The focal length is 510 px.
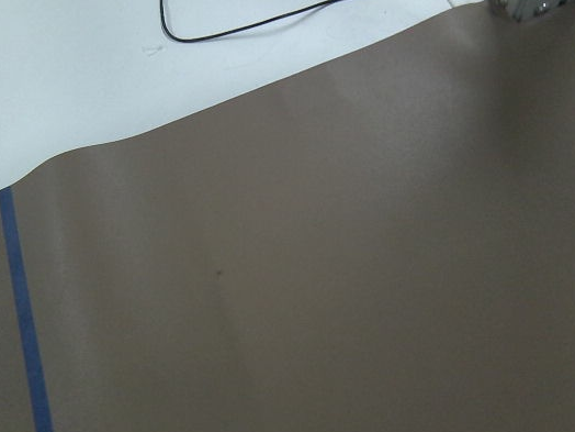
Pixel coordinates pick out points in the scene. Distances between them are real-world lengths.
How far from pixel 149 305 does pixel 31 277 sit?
8.2 centimetres

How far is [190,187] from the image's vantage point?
332mm

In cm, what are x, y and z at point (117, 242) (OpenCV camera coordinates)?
(-10.8, 1.7, 32.2)

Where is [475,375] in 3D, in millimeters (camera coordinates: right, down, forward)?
(98, 83, 271)

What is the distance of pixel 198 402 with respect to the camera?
280 mm

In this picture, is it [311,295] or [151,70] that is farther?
[151,70]

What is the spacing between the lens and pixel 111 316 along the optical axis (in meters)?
0.304

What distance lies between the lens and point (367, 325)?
0.941 ft

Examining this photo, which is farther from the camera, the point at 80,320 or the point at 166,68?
the point at 166,68

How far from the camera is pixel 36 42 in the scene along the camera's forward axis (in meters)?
0.540

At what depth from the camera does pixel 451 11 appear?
0.360 metres

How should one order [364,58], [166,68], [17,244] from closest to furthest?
[17,244], [364,58], [166,68]

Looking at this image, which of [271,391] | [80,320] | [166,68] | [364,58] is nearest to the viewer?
[271,391]

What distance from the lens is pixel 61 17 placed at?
0.551 metres

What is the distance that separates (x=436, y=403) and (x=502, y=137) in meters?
0.166

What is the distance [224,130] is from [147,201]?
70mm

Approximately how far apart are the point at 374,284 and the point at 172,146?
16.2 cm

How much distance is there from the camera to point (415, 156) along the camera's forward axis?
1.061 feet

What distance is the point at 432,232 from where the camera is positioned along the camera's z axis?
30.3 centimetres

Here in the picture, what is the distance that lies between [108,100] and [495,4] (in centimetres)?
35.5

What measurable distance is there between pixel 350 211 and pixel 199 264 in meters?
0.098

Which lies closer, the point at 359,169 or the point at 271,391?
the point at 271,391

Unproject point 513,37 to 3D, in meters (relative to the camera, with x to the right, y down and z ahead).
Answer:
(0.154, -0.121, 0.349)
